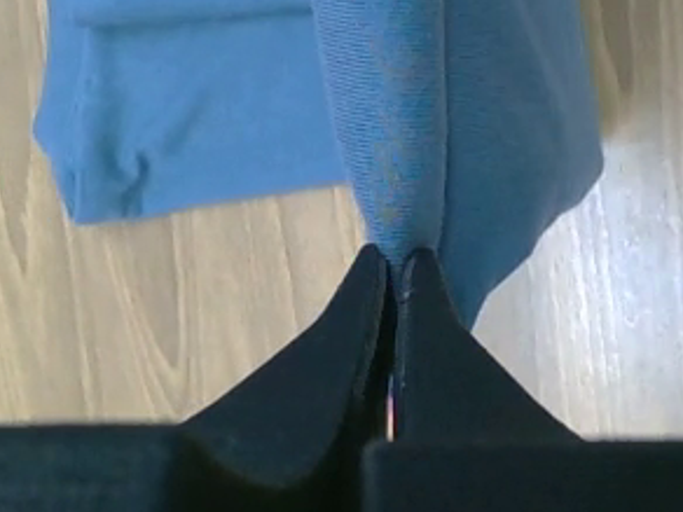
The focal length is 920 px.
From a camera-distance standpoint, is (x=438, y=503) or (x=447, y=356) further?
(x=447, y=356)

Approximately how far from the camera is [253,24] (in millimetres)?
374

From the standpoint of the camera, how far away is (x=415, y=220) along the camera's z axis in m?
0.14

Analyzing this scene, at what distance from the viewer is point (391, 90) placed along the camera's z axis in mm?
135

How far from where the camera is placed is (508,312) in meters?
0.36

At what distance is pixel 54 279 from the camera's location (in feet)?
1.47

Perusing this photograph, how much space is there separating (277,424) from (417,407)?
0.042 ft

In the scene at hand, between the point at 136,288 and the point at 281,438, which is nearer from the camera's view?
the point at 281,438

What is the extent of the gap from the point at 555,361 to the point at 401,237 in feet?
0.77

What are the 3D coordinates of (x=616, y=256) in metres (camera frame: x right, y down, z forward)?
(0.104, 0.000, 0.338)

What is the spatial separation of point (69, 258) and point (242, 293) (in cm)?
9.1

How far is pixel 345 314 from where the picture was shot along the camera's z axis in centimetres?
11.3

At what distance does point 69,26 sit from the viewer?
0.41m

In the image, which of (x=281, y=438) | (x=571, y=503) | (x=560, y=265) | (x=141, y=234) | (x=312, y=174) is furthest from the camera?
(x=141, y=234)

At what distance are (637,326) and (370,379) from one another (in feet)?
0.89

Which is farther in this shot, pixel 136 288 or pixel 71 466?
pixel 136 288

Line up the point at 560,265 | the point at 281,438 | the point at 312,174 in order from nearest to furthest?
the point at 281,438 → the point at 560,265 → the point at 312,174

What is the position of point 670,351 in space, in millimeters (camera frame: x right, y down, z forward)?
(124, 36, 339)

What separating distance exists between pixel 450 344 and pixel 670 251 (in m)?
0.25

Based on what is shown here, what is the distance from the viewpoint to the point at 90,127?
41.2 cm

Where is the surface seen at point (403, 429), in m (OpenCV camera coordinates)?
(0.006, 0.015, 0.081)

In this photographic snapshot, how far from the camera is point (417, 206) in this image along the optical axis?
0.14 m
